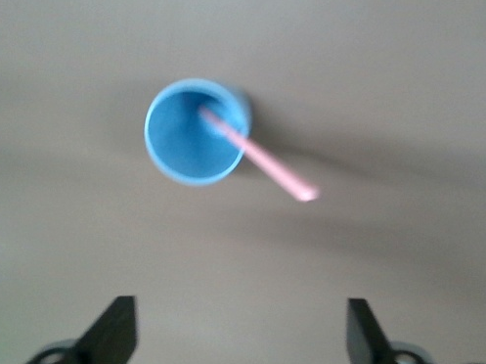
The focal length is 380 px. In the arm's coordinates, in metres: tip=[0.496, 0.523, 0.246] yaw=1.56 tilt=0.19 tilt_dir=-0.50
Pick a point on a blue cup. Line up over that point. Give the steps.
Blue cup: at (195, 131)
Going straight down, the gripper lands at: (278, 162)
Offset right in the image ≈ -0.082 m
Offset up in the image ≈ 0.036 m
Image right, in the arm's axes = (cos(yaw), sin(yaw)) = (cos(1.56), sin(1.56)) = (0.011, 1.000)
Image up, in the arm's axes = (-sin(yaw), cos(yaw)) = (-1.000, 0.011)
Move = offset right × image right + offset up × image up = -0.082 × (0.011, 1.000) + 0.036 × (-1.000, 0.011) = (-0.037, -0.082) m
Goal = tip + move = (0.496, 0.523) + (-0.037, -0.082) = (0.459, 0.441) m
Distance to move = √((-0.037)² + (-0.082)²) = 0.090 m
Lined up already (within 0.02 m)? 0.090 ≥ 0.02, so no
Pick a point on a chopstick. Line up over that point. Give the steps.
Chopstick: at (259, 155)
Going straight down, the gripper lands at: (278, 162)
Offset right in the image ≈ -0.006 m
Offset up in the image ≈ 0.037 m
Image right, in the arm's axes = (cos(yaw), sin(yaw)) = (cos(1.56), sin(1.56)) = (0.011, 1.000)
Image up, in the arm's axes = (-sin(yaw), cos(yaw)) = (-1.000, 0.011)
Move = offset right × image right + offset up × image up = -0.006 × (0.011, 1.000) + 0.037 × (-1.000, 0.011) = (-0.037, -0.006) m
Goal = tip + move = (0.496, 0.523) + (-0.037, -0.006) = (0.459, 0.517) m
Distance to move = √((-0.037)² + (-0.006)²) = 0.037 m
Lined up already (within 0.02 m)? 0.037 ≥ 0.02, so no
